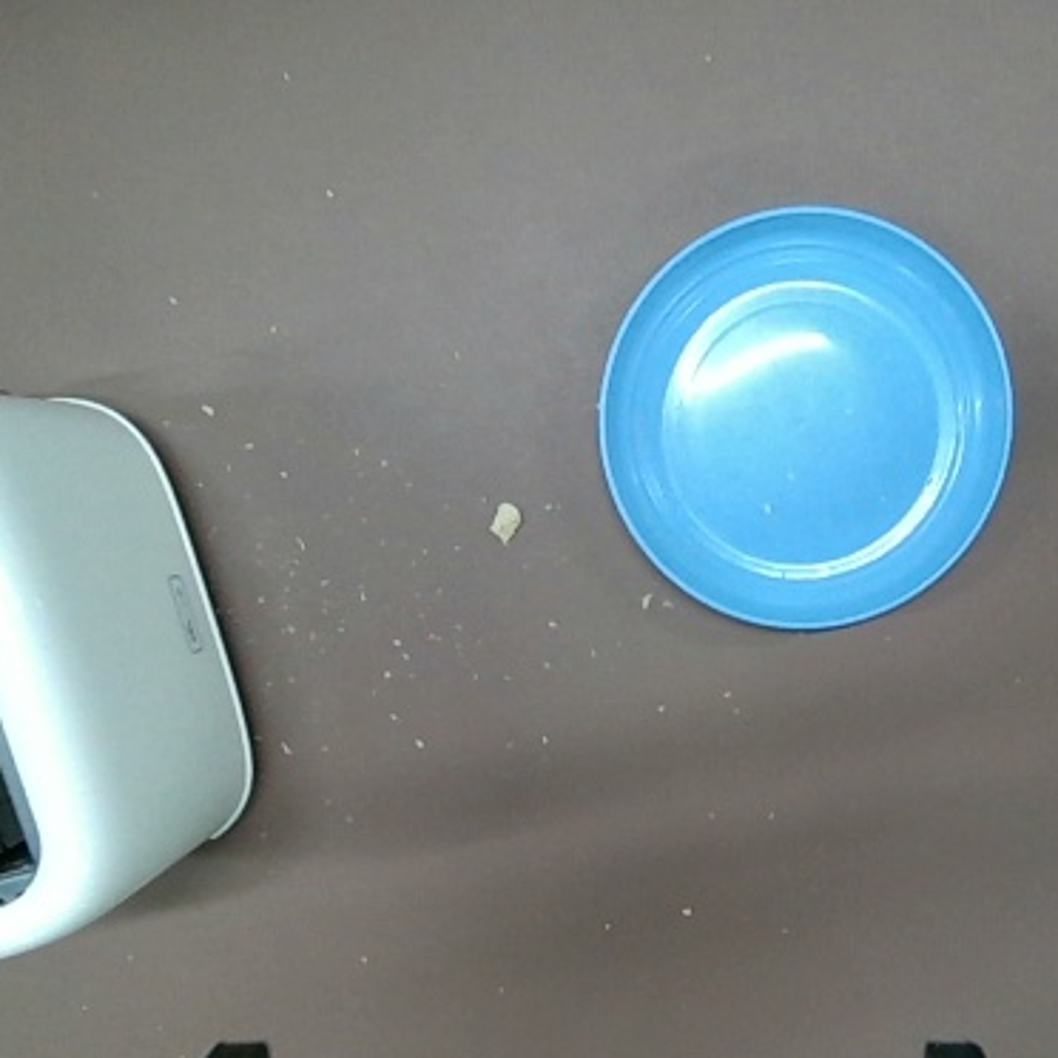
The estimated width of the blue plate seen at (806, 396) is 19.7 centimetres.
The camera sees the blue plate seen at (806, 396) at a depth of 53.8 centimetres.
